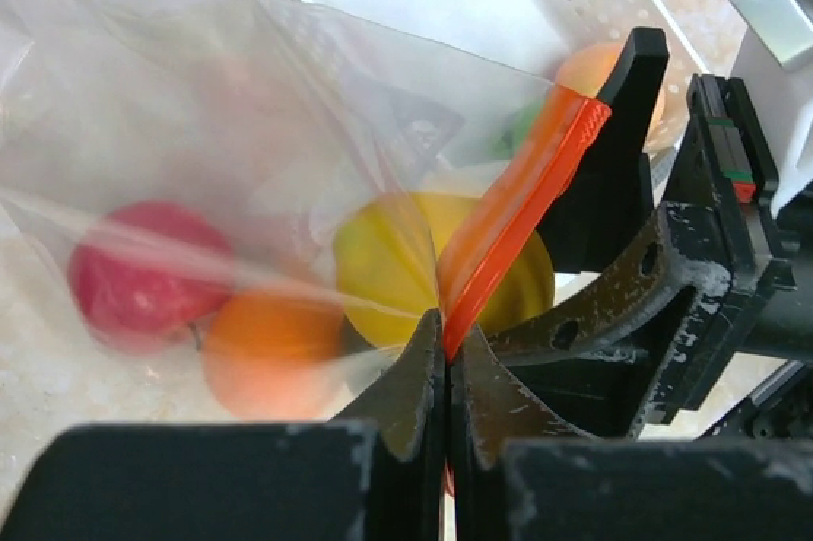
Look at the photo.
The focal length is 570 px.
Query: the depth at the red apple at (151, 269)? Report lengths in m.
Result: 0.320
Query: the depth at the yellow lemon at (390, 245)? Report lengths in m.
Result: 0.174
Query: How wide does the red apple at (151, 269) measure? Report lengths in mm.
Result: 86
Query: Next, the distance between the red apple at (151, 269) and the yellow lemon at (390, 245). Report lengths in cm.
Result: 21.0
